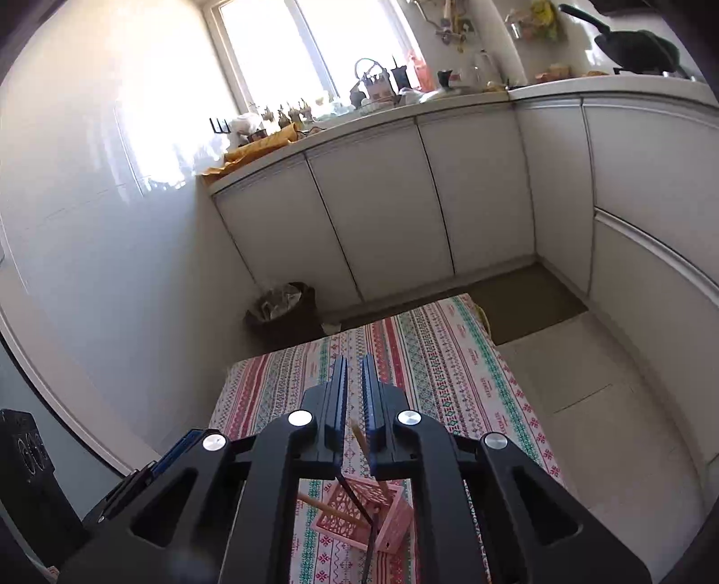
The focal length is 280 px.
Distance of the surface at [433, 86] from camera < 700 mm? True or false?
false
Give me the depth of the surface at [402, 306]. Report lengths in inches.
about 45.6 in
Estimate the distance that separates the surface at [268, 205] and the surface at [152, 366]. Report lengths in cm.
about 69.2 cm
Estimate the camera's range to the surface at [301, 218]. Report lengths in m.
about 0.984 m
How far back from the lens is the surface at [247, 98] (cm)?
about 125.9 cm
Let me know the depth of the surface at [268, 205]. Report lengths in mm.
about 957 mm
